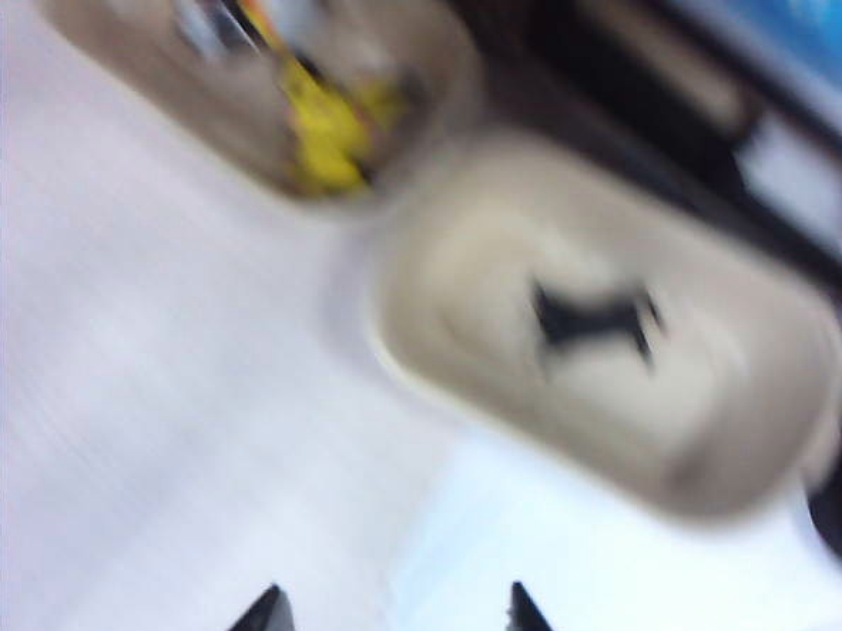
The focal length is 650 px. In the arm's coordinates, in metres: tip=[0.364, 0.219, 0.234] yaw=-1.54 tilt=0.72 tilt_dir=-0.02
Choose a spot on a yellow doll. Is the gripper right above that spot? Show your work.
Yellow doll: pixel (329, 136)
Going straight down, the gripper lands at: (426, 497)
Offset right in the image ≈ -0.046 m
Offset up in the image ≈ 0.155 m
Image right, in the arm's axes = (cos(yaw), sin(yaw)) = (cos(-1.54), sin(-1.54)) = (0.031, -1.000)
Image up, in the arm's axes = (-sin(yaw), cos(yaw)) = (1.000, 0.031)
Move = offset right * image right + offset up * image up = -0.046 * (0.031, -1.000) + 0.155 * (1.000, 0.031) = (0.154, 0.051) m
Target = tip + move = (0.364, 0.219) + (0.154, 0.051) = (0.518, 0.270) m
Distance to move = sqrt(0.154^2 + 0.051^2) = 0.162 m
Lined up (within 0.02 m)? 0.162 >= 0.02, so no
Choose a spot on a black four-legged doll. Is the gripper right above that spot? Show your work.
Black four-legged doll: pixel (590, 321)
Going straight down, the gripper lands at: (426, 497)
Offset right in the image ≈ 0.071 m
Offset up in the image ≈ 0.080 m
Image right, in the arm's axes = (cos(yaw), sin(yaw)) = (cos(-1.54), sin(-1.54)) = (0.031, -1.000)
Image up, in the arm's axes = (-sin(yaw), cos(yaw)) = (1.000, 0.031)
Move = offset right * image right + offset up * image up = 0.071 * (0.031, -1.000) + 0.080 * (1.000, 0.031) = (0.082, -0.069) m
Target = tip + move = (0.364, 0.219) + (0.082, -0.069) = (0.446, 0.150) m
Distance to move = sqrt(0.082^2 + (-0.069)^2) = 0.107 m
Lined up (within 0.02 m)? 0.107 >= 0.02, so no
